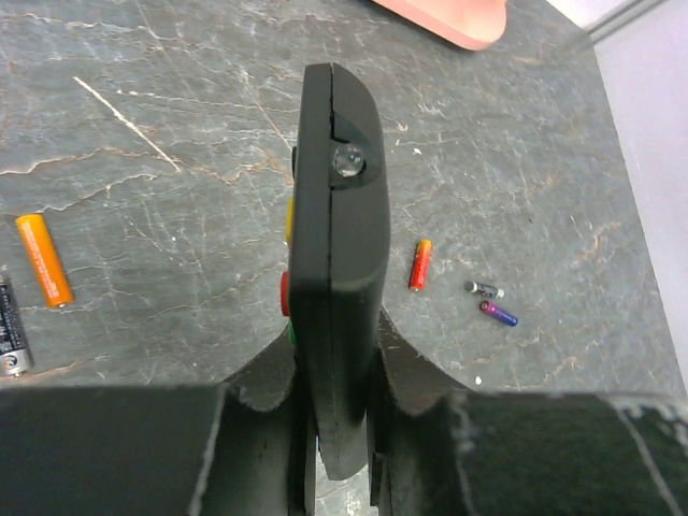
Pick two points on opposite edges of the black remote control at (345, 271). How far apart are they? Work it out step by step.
Actual size ~ 1.3 cm
Edges: (288, 269), (385, 274)
Size in the image = sqrt((385 - 288)**2 + (274 - 269)**2) = 97 px
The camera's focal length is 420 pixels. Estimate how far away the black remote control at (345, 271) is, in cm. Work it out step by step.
Depth = focal length * actual size / size in the image = 420 * 1.3 / 97 = 5.6 cm
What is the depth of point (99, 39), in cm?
23.3
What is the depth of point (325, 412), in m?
0.09
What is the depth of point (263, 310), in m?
0.25
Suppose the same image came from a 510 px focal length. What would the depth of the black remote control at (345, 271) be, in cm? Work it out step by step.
Depth = focal length * actual size / size in the image = 510 * 1.3 / 97 = 6.8 cm
